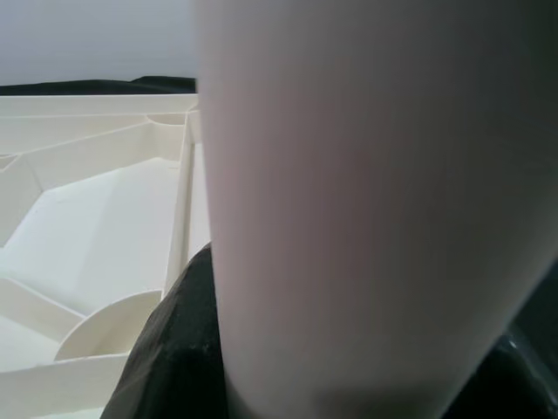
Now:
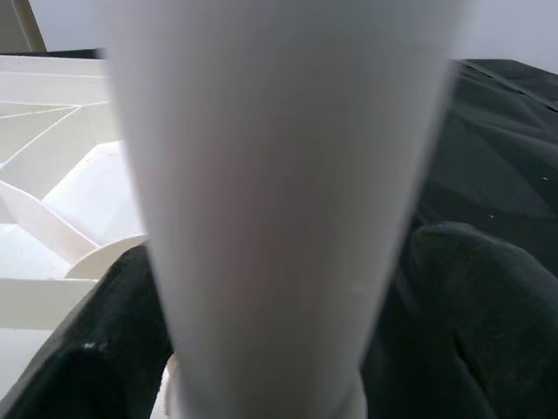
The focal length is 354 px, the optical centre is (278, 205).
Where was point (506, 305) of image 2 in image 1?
on the gripper
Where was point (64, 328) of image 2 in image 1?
on the gripper
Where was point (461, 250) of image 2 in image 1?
on the gripper
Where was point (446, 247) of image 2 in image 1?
on the gripper
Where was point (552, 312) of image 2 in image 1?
on the gripper
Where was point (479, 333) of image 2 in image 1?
on the gripper
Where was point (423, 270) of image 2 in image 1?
on the gripper
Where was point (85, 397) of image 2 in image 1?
on the gripper
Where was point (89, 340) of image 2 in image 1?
on the gripper
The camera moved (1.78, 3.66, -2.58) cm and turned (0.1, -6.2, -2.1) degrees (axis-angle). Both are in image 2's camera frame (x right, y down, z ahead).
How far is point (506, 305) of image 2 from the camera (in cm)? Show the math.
In image 1: it moves with the camera, so can't triangulate
Depth: about 6.4 cm
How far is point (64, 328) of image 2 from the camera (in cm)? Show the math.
In image 1: it moves with the camera, so can't triangulate
Depth: about 5.9 cm
